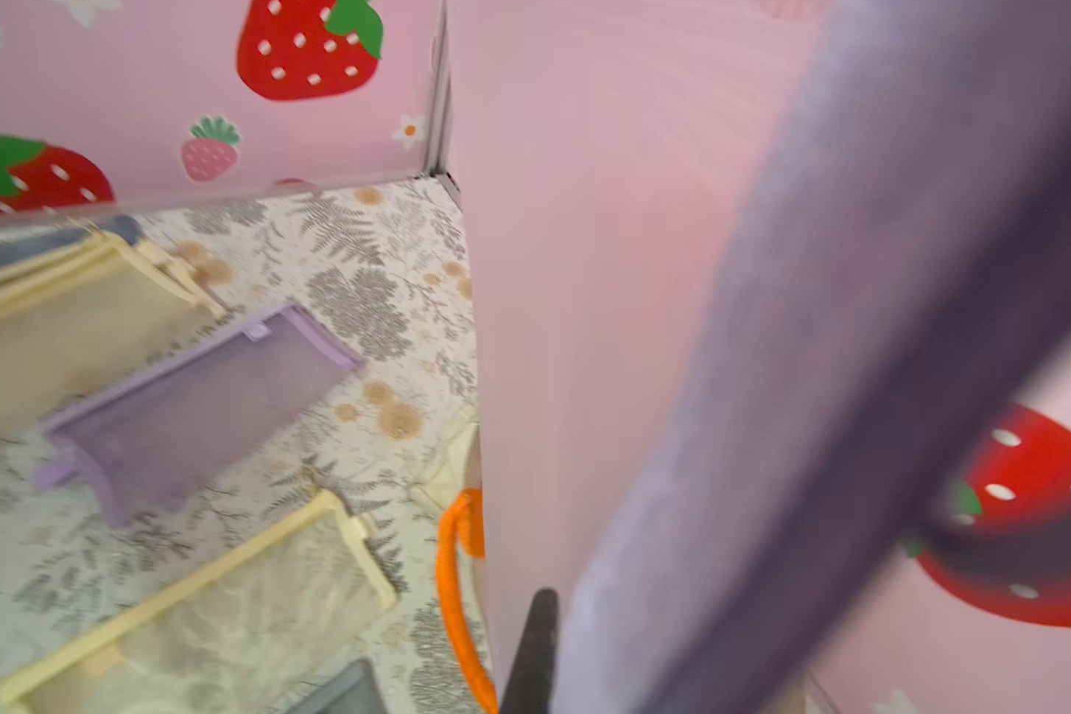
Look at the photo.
Input: How wide is the purple pencil pouch at pixel column 152, row 435 from the gripper's point of view in centimetres? Reply in plain English.
Output: Side to side, the width of the purple pencil pouch at pixel column 152, row 435 is about 11.6 cm.
